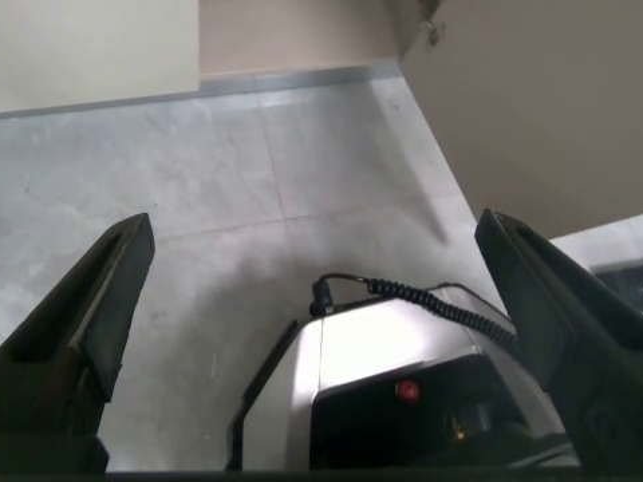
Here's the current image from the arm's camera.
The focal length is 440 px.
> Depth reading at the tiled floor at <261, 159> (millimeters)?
839 millimetres.
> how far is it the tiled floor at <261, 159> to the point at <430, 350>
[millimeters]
468 millimetres.
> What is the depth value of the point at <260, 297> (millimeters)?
785 millimetres.
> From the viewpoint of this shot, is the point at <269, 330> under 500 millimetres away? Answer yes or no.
No.
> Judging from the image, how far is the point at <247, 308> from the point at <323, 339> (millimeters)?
259 millimetres.
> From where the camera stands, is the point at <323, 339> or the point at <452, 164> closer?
The point at <323, 339>.
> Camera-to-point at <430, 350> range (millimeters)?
594 millimetres.
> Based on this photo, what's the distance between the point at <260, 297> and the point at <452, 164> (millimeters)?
410 millimetres.
